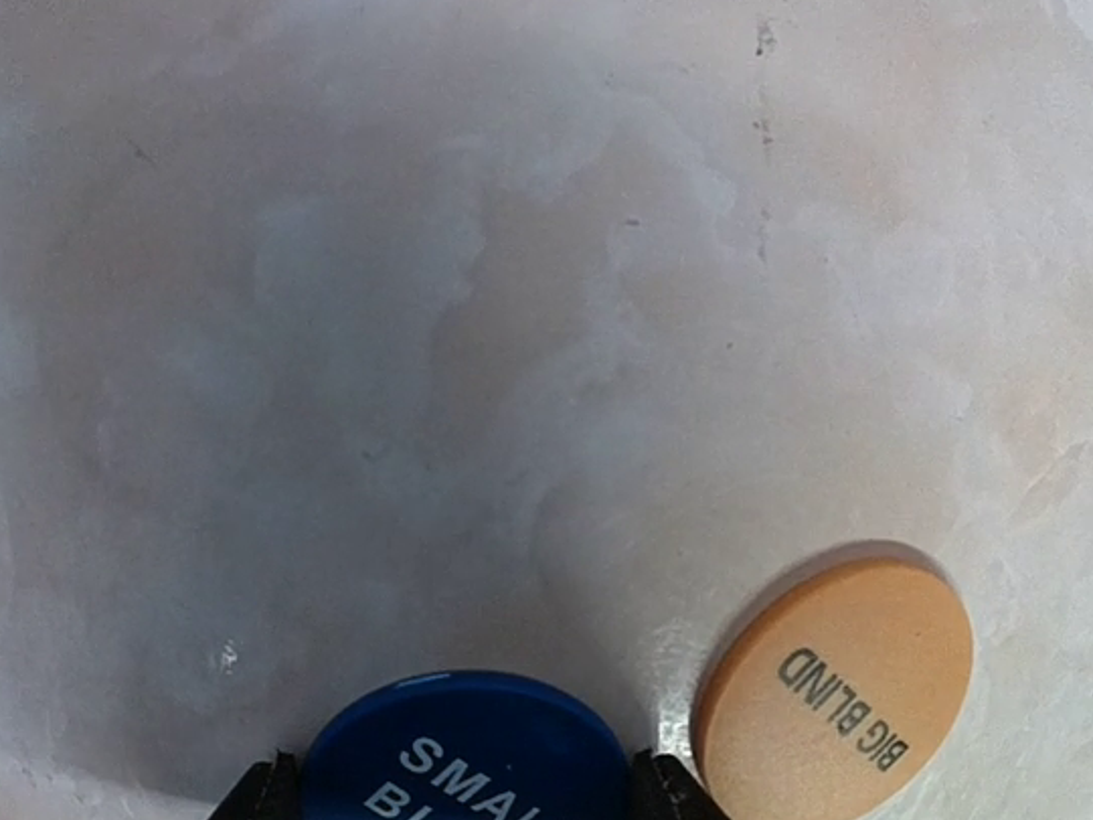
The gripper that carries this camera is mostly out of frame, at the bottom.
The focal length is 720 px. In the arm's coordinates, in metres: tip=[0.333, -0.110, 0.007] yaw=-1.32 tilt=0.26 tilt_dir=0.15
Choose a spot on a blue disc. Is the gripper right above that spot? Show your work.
Blue disc: pixel (466, 792)
Going straight down, the gripper lands at: (462, 794)
Error right in the image: about 0.001 m
Error up in the image: about 0.003 m
Image right, in the arm's axes = (cos(yaw), sin(yaw)) = (cos(-1.32), sin(-1.32)) = (0.248, -0.969)
Image up, in the arm's axes = (-sin(yaw), cos(yaw)) = (0.969, 0.248)
Move = error right * image right + error up * image up = 0.001 * (0.248, -0.969) + 0.003 * (0.969, 0.248) = (0.003, 0.000) m
Target = tip + move = (0.333, -0.110) + (0.003, 0.000) = (0.336, -0.110) m
Length of the move = sqrt(0.003^2 + 0.000^2) = 0.003 m
Lined up (within 0.02 m)? 0.003 < 0.02, so yes
